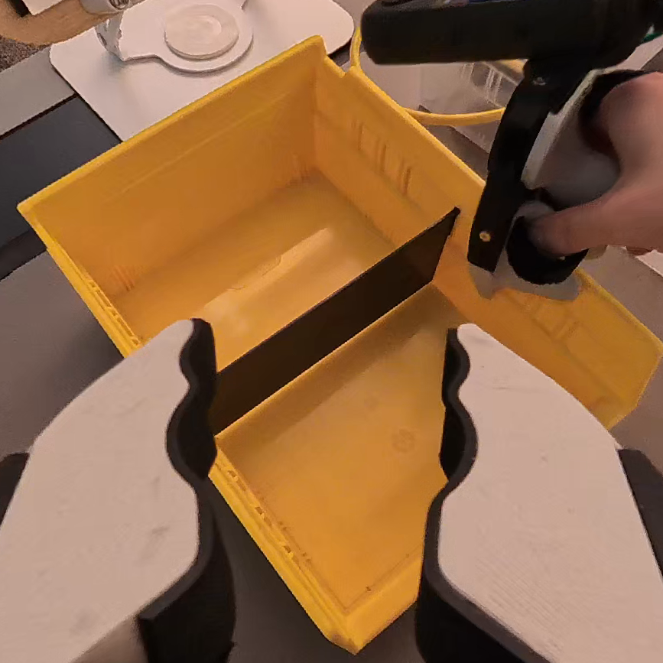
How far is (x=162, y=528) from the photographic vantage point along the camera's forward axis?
0.254ft

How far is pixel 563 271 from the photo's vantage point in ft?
0.989

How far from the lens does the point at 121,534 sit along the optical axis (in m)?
0.077

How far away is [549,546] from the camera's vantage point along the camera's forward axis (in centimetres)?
7.4

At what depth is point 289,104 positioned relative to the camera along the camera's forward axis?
0.418 metres

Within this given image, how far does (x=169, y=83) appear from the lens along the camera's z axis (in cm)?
52.1

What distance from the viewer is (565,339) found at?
1.160 feet

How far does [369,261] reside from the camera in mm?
446
